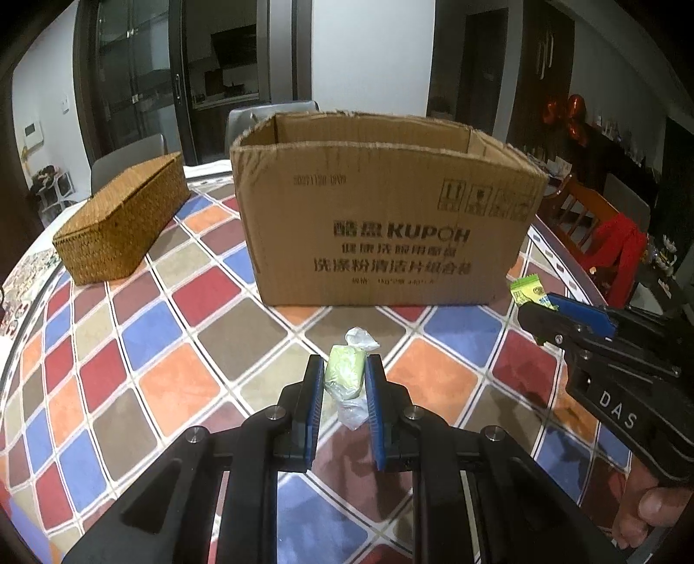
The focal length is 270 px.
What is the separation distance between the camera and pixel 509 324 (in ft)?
0.781

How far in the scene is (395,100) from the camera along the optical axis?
1.075m

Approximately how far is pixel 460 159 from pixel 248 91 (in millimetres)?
3730

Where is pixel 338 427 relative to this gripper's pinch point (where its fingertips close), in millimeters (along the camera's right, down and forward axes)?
(-4, 60, 43)

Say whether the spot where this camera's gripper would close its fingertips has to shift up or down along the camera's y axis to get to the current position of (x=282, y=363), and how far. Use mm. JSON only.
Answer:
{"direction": "down", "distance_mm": 21}

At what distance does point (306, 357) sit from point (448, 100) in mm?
3794

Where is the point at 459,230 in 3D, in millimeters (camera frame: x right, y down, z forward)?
(87, -48, 182)

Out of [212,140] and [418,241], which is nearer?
[418,241]

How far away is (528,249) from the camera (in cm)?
33.6

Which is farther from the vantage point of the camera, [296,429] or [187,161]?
[187,161]

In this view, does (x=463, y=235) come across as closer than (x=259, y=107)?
Yes

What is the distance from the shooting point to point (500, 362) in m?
0.208

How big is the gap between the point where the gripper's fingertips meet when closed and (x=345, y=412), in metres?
0.027

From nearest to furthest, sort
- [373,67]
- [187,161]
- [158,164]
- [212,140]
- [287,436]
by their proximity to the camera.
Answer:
[287,436], [158,164], [373,67], [187,161], [212,140]

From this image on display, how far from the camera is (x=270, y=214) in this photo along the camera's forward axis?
0.563 feet

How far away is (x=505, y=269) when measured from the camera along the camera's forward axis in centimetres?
21.3

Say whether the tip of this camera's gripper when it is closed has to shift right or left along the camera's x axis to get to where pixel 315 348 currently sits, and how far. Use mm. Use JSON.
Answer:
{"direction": "left", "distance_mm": 23}

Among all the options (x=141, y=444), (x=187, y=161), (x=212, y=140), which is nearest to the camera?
(x=141, y=444)

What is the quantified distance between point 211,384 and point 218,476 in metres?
0.149

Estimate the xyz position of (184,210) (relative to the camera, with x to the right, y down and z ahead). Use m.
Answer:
(-0.285, -0.151, 0.397)

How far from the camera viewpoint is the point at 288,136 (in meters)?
0.253

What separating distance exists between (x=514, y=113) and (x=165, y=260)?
2.687 meters

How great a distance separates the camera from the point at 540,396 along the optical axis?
181 millimetres

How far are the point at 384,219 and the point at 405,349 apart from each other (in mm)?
110

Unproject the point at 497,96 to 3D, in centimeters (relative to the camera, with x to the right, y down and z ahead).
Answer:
(151.8, -195.9, 175.1)

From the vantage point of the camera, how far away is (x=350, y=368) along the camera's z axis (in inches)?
4.50

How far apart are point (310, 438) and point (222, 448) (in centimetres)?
2.7
